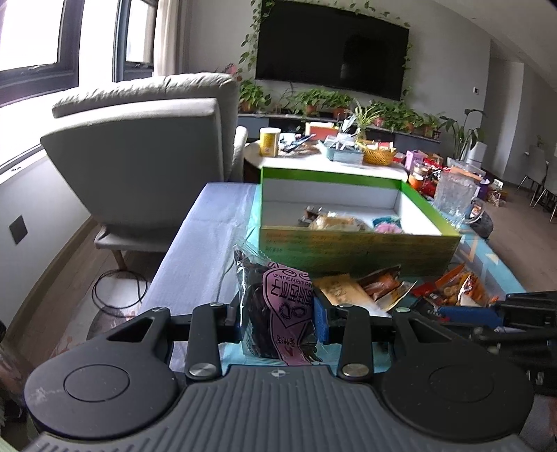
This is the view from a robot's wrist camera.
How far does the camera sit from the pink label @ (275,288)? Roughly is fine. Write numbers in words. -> twelve centimetres
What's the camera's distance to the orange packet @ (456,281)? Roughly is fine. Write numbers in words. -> twenty-eight centimetres
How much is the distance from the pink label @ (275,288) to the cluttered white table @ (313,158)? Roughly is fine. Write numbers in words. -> one hundred five centimetres
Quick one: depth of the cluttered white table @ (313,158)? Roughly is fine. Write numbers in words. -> one hundred ten centimetres
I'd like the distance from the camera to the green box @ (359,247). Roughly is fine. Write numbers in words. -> thirty centimetres
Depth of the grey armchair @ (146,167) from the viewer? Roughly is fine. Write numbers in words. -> sixty-four centimetres
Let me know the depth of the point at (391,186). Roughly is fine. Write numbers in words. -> forty-eight centimetres
